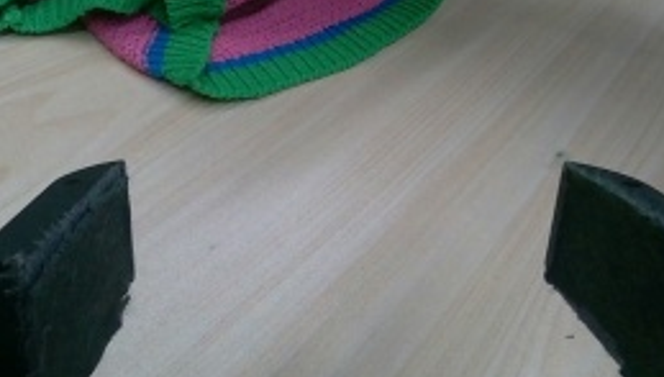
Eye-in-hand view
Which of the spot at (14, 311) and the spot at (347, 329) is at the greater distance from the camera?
the spot at (347, 329)
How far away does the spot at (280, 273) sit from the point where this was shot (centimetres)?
17.3 cm
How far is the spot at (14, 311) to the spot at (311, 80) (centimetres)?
18.2 cm
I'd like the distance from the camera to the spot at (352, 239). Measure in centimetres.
18.6 cm
